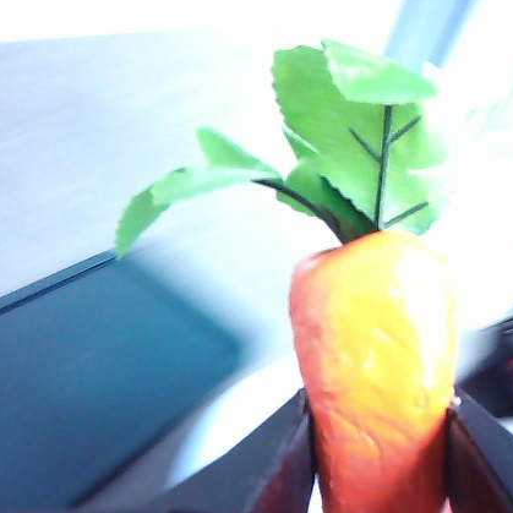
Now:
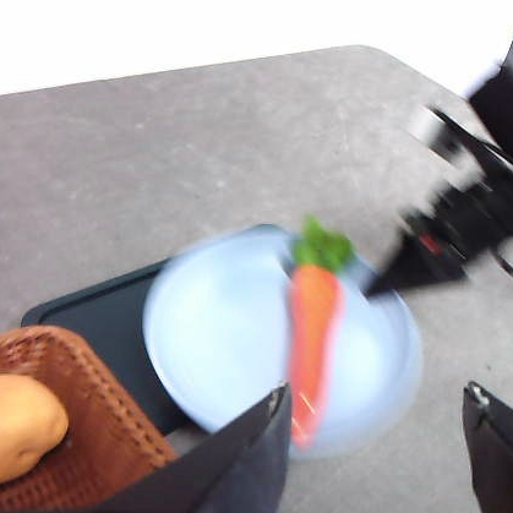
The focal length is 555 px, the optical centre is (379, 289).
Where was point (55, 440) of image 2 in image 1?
out of view
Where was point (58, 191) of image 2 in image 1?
out of view
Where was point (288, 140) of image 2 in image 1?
[153, 128]
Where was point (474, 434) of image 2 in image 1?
on the gripper
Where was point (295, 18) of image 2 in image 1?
out of view
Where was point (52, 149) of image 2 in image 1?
out of view
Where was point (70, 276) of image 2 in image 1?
out of view
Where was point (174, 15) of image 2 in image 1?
out of view
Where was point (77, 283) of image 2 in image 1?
out of view
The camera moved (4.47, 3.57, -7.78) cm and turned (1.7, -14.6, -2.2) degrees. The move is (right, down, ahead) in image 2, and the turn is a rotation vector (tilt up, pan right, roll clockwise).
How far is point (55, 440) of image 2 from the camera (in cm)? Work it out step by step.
In image 1: out of view, so can't triangulate
Depth ≈ 35.2 cm
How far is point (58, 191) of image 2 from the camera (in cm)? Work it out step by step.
In image 1: out of view, so can't triangulate
Depth ≈ 58.7 cm
